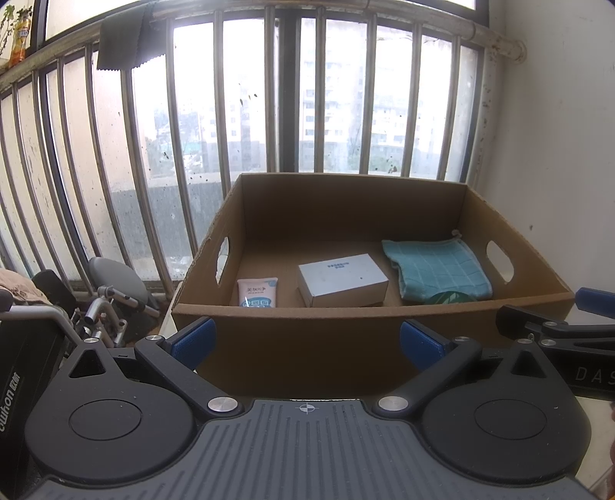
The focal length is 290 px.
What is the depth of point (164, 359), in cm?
7.7
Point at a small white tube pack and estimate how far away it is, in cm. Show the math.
Pixel: (256, 293)
Endpoints: (238, 292), (276, 292)
Size in pixels = 276 - 238 = 38 px
Physical size ≈ 4.6 cm
Distance from the camera = focal length × physical size / size in pixels = 290 × 4.6 / 38 = 35.1 cm
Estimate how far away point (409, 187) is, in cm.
41.8
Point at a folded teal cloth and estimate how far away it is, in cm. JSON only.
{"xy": [436, 269], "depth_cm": 38.6}
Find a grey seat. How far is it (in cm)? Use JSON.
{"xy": [120, 277], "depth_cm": 64.8}
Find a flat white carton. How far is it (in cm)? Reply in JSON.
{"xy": [342, 279], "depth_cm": 33.5}
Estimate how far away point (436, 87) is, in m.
0.610
